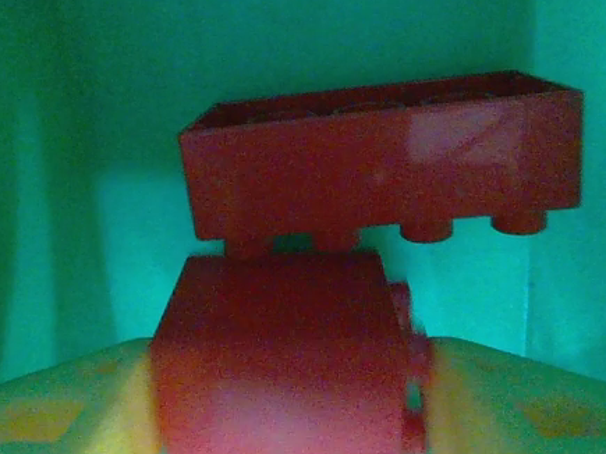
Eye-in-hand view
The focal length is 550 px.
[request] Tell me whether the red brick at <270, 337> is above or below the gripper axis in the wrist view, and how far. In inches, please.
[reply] up: 0.4 inches
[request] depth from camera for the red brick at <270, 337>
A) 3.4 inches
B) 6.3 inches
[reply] A) 3.4 inches
